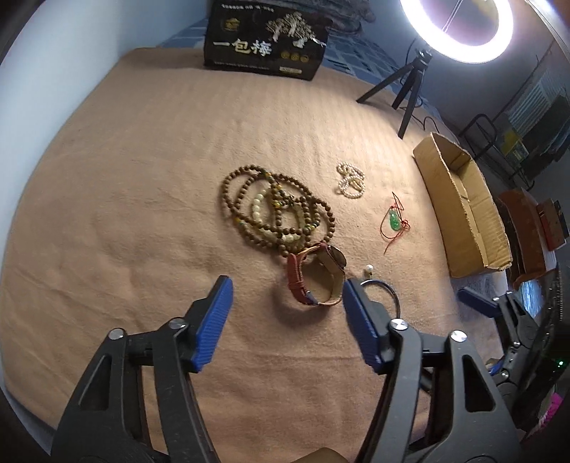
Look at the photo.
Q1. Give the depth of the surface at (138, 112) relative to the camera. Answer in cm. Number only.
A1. 24.6

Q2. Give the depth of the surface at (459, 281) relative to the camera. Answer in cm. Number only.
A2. 25.6

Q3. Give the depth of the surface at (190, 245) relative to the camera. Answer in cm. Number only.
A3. 19.1

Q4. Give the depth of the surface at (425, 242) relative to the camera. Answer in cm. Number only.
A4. 26.7

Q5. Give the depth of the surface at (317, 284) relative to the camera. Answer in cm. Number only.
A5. 20.6

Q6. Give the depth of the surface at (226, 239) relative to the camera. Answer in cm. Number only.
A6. 20.4

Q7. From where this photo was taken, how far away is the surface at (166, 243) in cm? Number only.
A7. 18.6

